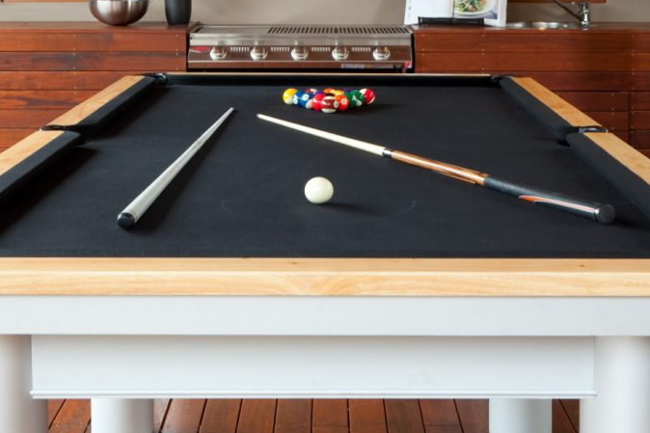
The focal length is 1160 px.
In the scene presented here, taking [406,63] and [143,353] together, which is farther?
[406,63]

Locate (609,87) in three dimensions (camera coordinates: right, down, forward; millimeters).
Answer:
(1263, -574, 5201)

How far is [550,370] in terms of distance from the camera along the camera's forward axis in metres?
1.54

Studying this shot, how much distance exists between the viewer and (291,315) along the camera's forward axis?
1.46 m

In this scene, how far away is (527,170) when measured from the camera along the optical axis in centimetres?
222

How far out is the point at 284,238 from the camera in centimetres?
165

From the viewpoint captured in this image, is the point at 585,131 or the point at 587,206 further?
the point at 585,131

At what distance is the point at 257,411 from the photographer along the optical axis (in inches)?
118

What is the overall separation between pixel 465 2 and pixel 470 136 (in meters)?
2.86

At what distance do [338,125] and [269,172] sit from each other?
2.06ft

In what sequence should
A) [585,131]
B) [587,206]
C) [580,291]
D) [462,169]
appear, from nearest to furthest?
[580,291]
[587,206]
[462,169]
[585,131]

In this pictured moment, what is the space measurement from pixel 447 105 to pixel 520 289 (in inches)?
68.1

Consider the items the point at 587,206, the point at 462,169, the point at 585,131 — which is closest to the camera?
the point at 587,206

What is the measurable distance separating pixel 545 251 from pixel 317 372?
352 mm

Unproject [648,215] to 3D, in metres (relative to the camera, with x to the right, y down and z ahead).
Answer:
(0.49, 0.00, 1.76)

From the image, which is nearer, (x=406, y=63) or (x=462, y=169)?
(x=462, y=169)

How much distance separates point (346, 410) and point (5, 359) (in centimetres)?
162

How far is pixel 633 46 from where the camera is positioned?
16.9ft

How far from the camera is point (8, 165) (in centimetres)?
206

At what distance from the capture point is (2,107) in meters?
5.23

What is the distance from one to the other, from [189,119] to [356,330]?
4.85ft

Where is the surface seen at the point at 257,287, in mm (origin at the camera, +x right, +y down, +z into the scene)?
(-84, 89, 1441)

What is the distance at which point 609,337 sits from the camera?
58.8 inches
